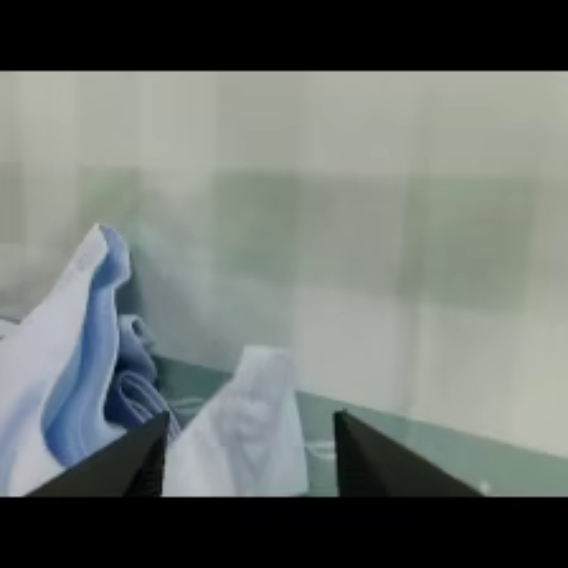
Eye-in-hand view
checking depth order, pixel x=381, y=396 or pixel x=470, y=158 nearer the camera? pixel x=470, y=158
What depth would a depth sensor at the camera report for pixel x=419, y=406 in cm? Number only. 19.8
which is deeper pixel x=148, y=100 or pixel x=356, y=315 pixel x=148, y=100
